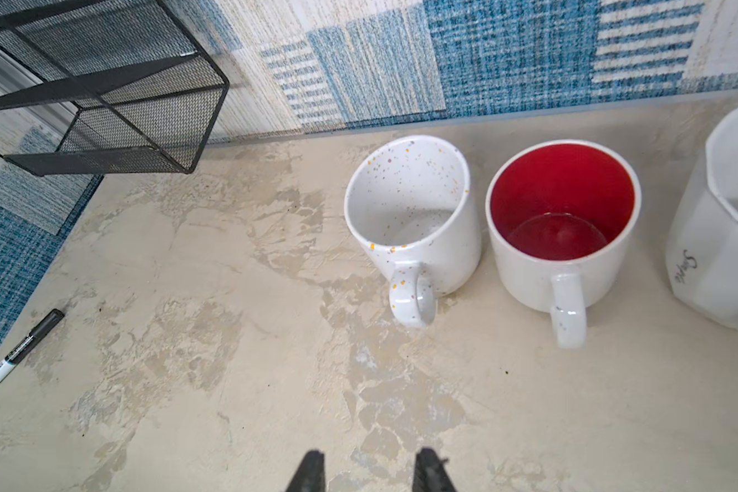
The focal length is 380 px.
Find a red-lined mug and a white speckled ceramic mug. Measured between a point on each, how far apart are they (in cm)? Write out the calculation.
Red-lined mug: pixel (565, 191), depth ≈ 27.0 cm
White speckled ceramic mug: pixel (410, 204), depth ≈ 33.1 cm
Difference across the image ≈ 10.5 cm
Depth difference = 33.1 - 27.0 = 6.1 cm
Total distance = √(difference across the image² + depth difference²) = √(10.5² + 6.1²) = 12.1 cm
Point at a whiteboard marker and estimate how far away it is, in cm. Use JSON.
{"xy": [55, 315], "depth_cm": 50.1}
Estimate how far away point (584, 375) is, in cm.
25.1
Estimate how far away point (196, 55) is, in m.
0.401
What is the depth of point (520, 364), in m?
0.268
